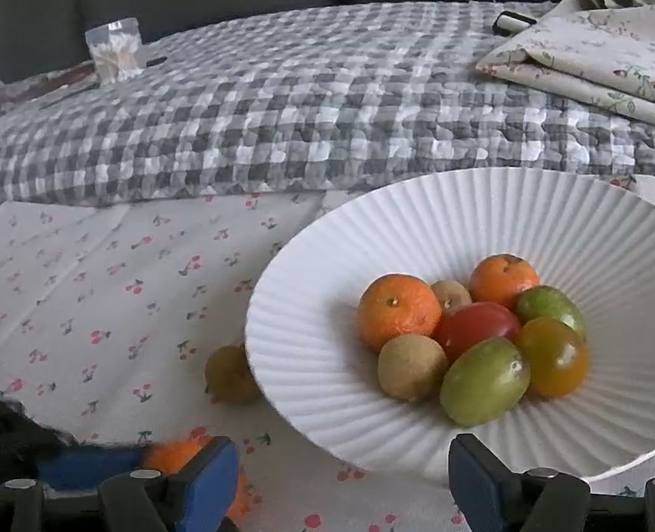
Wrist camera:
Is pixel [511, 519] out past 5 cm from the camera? Yes.
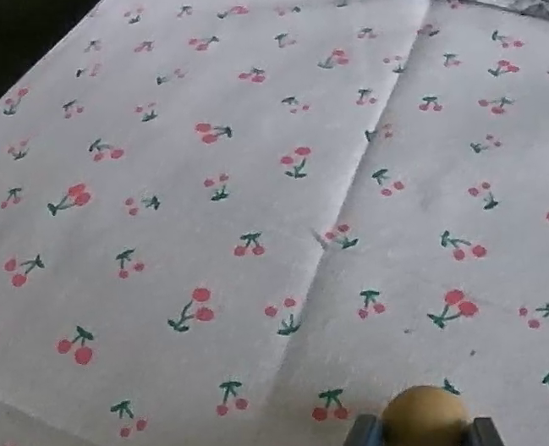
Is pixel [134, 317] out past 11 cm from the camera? Yes.
